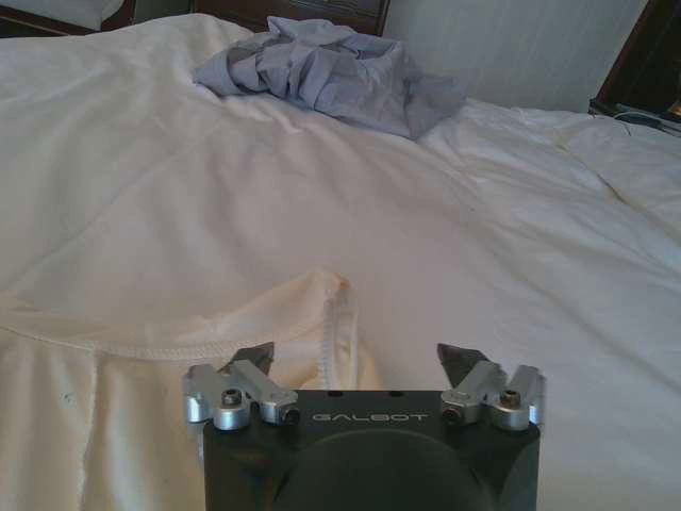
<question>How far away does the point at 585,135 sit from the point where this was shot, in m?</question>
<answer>0.937 metres.</answer>
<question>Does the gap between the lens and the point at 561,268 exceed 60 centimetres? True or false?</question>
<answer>false</answer>
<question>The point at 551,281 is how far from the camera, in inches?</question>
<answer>Around 15.5 inches.</answer>
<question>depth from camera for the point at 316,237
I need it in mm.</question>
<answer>Close to 377 millimetres.</answer>
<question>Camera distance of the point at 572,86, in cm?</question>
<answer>Maybe 290.8 centimetres.</answer>
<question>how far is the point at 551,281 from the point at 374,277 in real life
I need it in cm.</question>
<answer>Around 18.0 centimetres, point to point.</answer>
